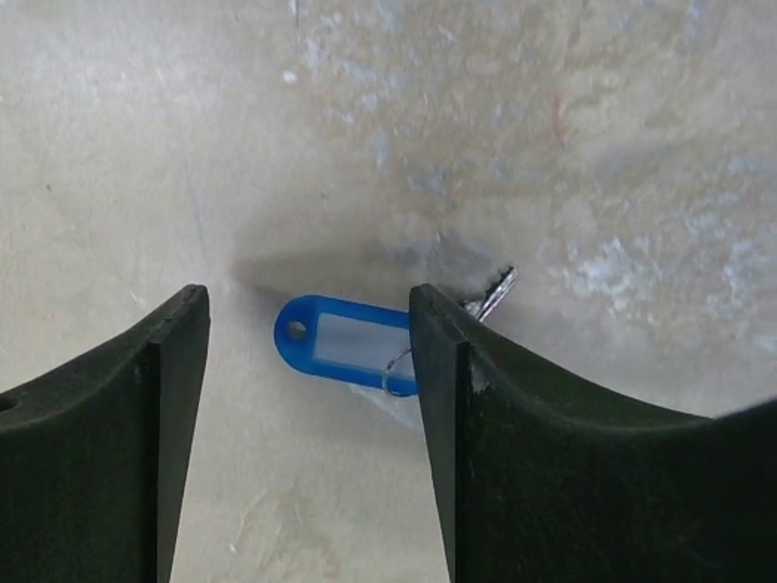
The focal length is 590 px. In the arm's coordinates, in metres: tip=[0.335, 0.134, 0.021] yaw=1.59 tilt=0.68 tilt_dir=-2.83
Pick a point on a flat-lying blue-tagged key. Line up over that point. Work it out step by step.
Flat-lying blue-tagged key: at (347, 340)
Spot straight below the gripper: (315, 285)
Offset right in the picture ≈ 0.009 m
Offset up in the picture ≈ -0.015 m
Picture right, in the arm's axes = (cos(yaw), sin(yaw)) = (cos(1.59), sin(1.59)) = (-0.019, 1.000)
Picture up, in the arm's axes = (-sin(yaw), cos(yaw)) = (-1.000, -0.019)
Move = offset right * picture right + offset up * picture up = 0.009 * (-0.019, 1.000) + (-0.015) * (-1.000, -0.019) = (0.015, 0.009) m
Target = tip + move = (0.335, 0.134) + (0.015, 0.009) = (0.350, 0.143) m
Distance to move = sqrt(0.015^2 + 0.009^2) = 0.017 m
Already lined up (within 0.02 m)? 0.017 < 0.02, so yes
